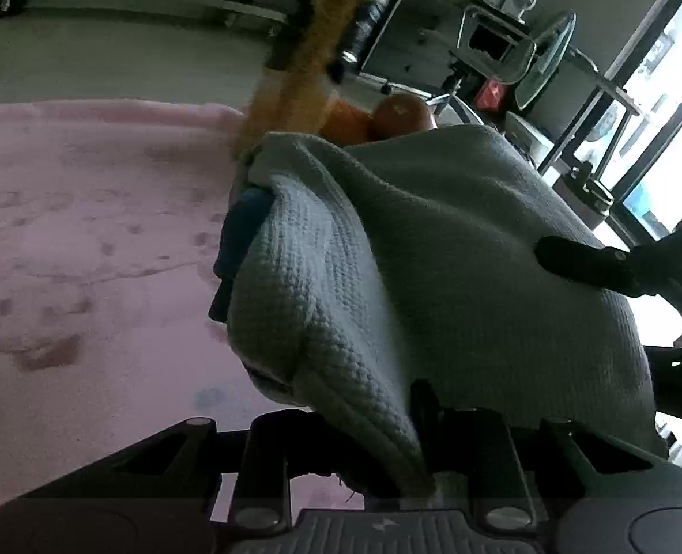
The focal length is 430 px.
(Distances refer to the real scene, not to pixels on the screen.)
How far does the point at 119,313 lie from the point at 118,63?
1.514 meters

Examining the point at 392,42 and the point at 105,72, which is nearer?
the point at 105,72

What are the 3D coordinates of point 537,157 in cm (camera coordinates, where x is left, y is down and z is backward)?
(-116.2, -73.2, -232.4)

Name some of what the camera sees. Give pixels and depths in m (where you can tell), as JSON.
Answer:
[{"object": "grey-blue waffle-knit garment", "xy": [440, 254]}, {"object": "pink blanket", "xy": [65, 260], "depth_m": 0.275}]

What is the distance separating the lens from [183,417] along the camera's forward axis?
9.38 inches

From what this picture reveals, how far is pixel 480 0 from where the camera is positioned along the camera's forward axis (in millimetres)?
2243

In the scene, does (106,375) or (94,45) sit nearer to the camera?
(106,375)

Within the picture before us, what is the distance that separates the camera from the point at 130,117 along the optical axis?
42.3cm

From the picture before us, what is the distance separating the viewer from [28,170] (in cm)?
31.5

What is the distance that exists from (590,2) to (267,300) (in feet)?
10.367

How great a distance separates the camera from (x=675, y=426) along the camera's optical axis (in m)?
0.431

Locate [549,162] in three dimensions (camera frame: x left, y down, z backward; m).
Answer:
(-1.038, -0.591, -1.939)

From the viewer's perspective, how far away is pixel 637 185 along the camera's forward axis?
7.181 feet

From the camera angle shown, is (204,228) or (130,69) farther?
(130,69)

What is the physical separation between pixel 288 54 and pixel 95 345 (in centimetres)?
29.6

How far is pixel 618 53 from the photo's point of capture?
6.621ft

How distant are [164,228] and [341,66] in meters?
0.227

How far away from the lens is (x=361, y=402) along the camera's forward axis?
0.305 ft
